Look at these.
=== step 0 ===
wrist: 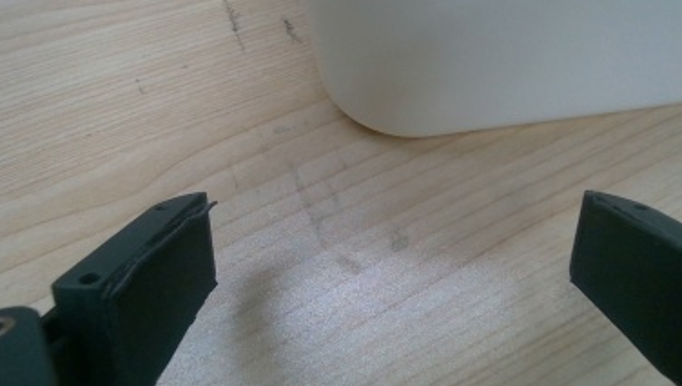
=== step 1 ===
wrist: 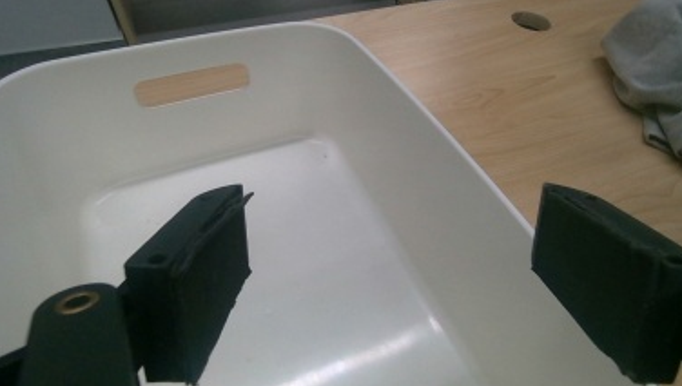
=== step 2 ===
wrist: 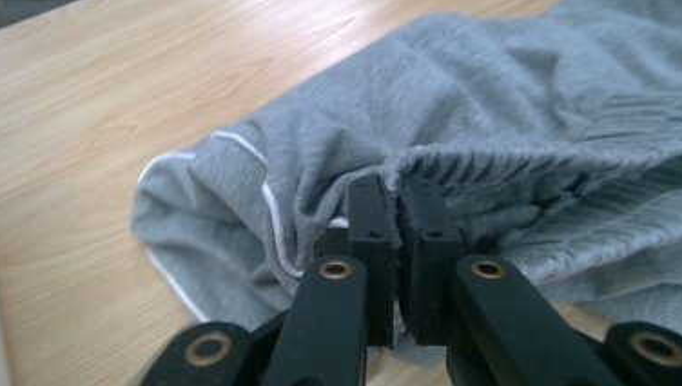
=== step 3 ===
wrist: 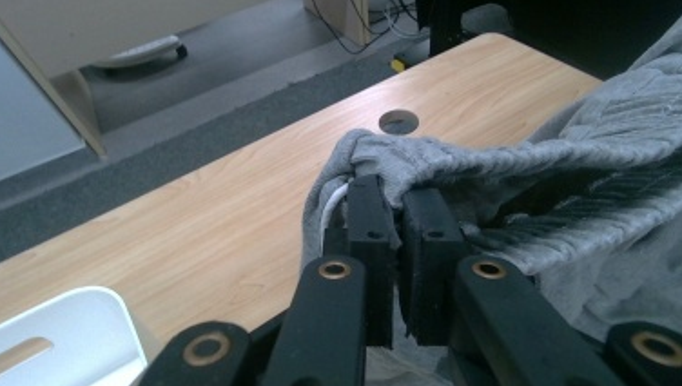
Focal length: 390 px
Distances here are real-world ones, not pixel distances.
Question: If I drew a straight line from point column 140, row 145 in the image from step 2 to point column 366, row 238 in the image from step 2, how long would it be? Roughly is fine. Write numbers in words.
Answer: twenty-one centimetres

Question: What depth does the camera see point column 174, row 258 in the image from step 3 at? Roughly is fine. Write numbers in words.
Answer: thirty-nine centimetres

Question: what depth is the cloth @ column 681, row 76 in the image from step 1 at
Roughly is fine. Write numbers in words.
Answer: thirty-four centimetres

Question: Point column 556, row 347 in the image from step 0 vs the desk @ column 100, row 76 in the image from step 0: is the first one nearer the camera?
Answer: yep

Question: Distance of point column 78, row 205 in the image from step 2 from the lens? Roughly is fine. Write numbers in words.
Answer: twenty-two centimetres

